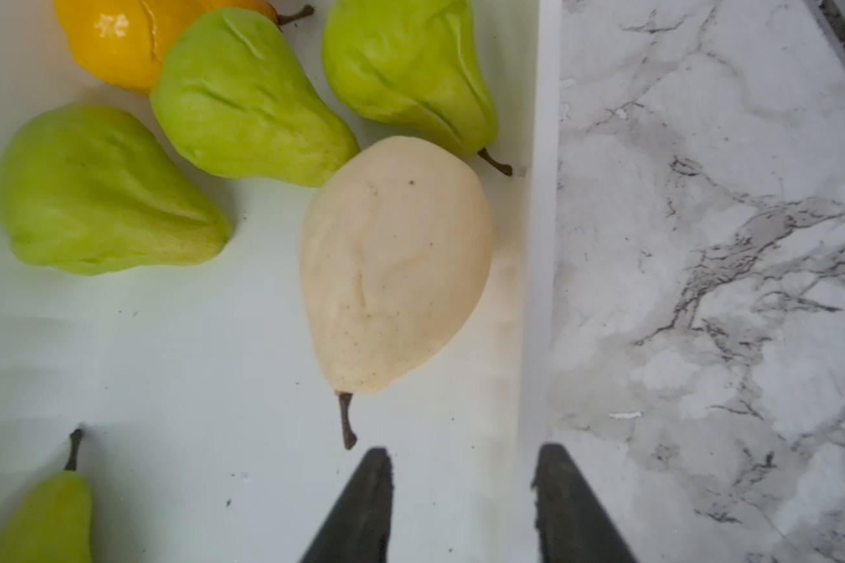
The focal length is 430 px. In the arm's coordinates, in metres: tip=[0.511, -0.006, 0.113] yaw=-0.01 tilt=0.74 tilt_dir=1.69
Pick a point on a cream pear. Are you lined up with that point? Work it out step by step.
Cream pear: pixel (395, 265)
Spot straight below the gripper: (480, 416)
Gap right in the picture: about -0.023 m
Gap up in the picture: about 0.050 m
Picture right, in the arm's axes = (cos(yaw), sin(yaw)) = (cos(-0.01), sin(-0.01)) = (1.000, -0.010)
Picture up, in the arm's axes = (-sin(yaw), cos(yaw)) = (0.010, 1.000)
Move = gap right * picture right + gap up * picture up = -0.023 * (1.000, -0.010) + 0.050 * (0.010, 1.000) = (-0.022, 0.050) m
Target = tip + move = (0.511, -0.006) + (-0.022, 0.050) = (0.489, 0.044) m
Distance to move = sqrt((-0.022)^2 + 0.050^2) = 0.055 m
Lined up (within 0.02 m)? 0.055 >= 0.02, so no
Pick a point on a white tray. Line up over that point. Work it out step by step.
White tray: pixel (541, 43)
Spot straight below the gripper: (480, 416)
Gap right in the picture: about 0.026 m
Gap up in the picture: about 0.119 m
Picture right, in the arm's axes = (cos(yaw), sin(yaw)) = (cos(-0.01), sin(-0.01)) = (1.000, -0.010)
Picture up, in the arm's axes = (-sin(yaw), cos(yaw)) = (0.010, 1.000)
Move = gap right * picture right + gap up * picture up = 0.026 * (1.000, -0.010) + 0.119 * (0.010, 1.000) = (0.027, 0.119) m
Target = tip + move = (0.511, -0.006) + (0.027, 0.119) = (0.538, 0.113) m
Distance to move = sqrt(0.027^2 + 0.119^2) = 0.122 m
Already lined up (within 0.02 m)? 0.122 >= 0.02, so no
